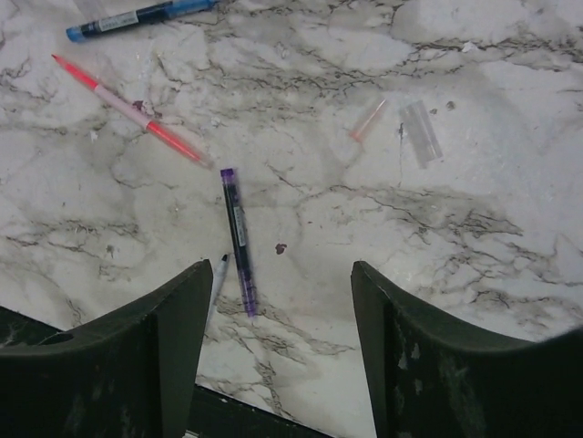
Question: If a divider is placed between the blue cap @ (74, 32) and the red pen @ (170, 139), on which side of it in the image does the blue cap @ (74, 32) end up, right or left?
Answer: left

Question: Scanning the image from left to right, is the blue cap @ (74, 32) passed before the red pen @ (170, 139)?
Answer: yes

